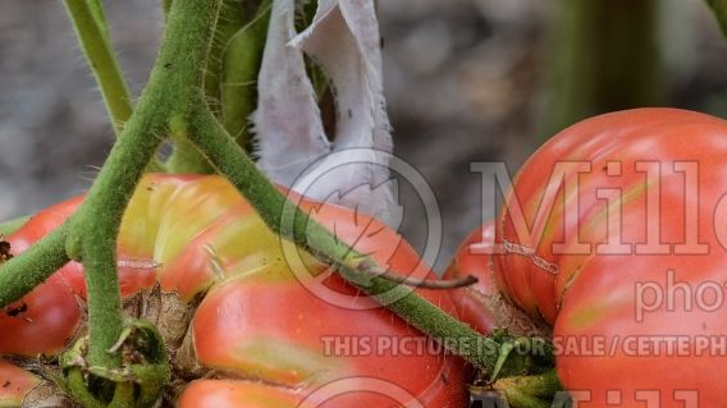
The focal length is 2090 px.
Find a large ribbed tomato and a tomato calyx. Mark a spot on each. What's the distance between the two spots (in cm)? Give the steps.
Large ribbed tomato: at (659, 406), depth ≈ 36.2 cm
Tomato calyx: at (120, 377), depth ≈ 35.7 cm
Difference in the image plane ≈ 9.3 cm
Depth difference = 36.2 − 35.7 = 0.5 cm
Distance = √(difference in the image plane² + depth difference²) = √(9.3² + 0.5²) = 9.3 cm
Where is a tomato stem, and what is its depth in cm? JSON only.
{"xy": [335, 248], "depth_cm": 35.9}
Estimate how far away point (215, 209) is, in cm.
38.2
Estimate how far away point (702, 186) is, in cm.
36.6
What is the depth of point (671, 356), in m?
0.359
